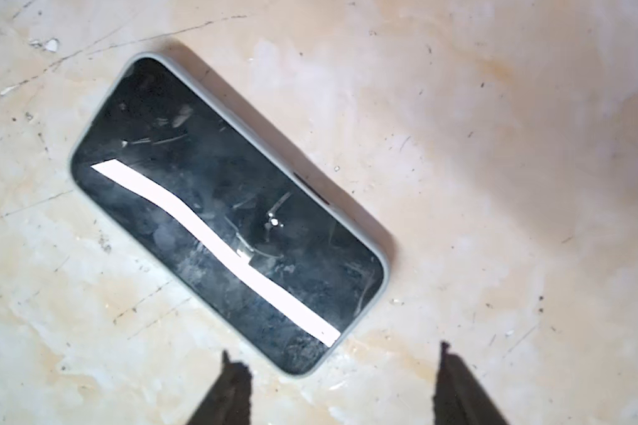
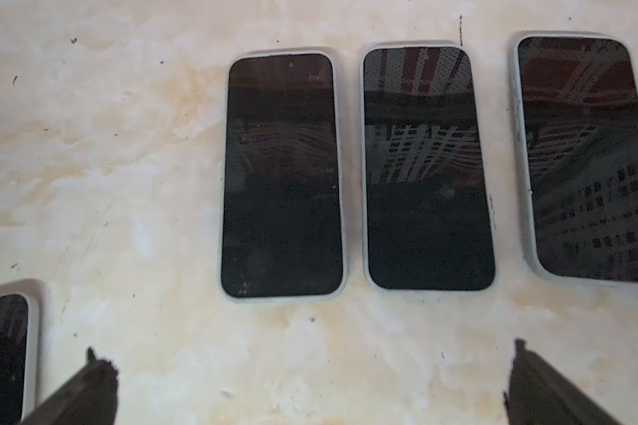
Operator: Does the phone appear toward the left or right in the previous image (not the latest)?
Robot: left
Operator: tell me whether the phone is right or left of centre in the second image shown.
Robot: right
